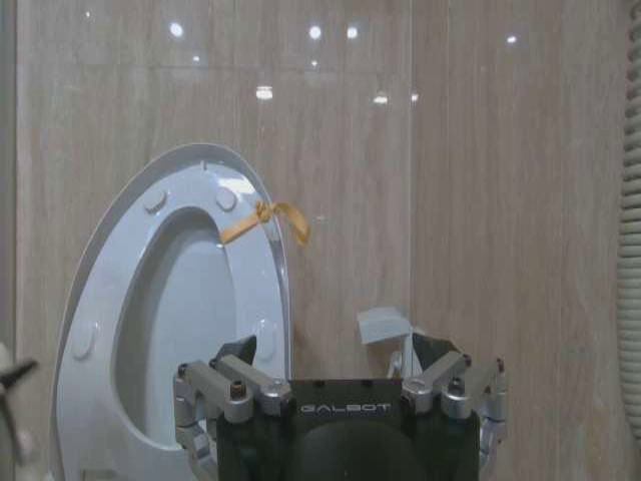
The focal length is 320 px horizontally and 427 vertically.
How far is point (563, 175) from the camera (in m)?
0.306
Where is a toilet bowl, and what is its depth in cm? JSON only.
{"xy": [161, 295], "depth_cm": 60.0}
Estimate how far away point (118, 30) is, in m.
0.856
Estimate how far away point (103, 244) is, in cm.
58.4
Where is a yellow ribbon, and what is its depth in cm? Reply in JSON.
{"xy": [265, 210], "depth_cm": 57.3}
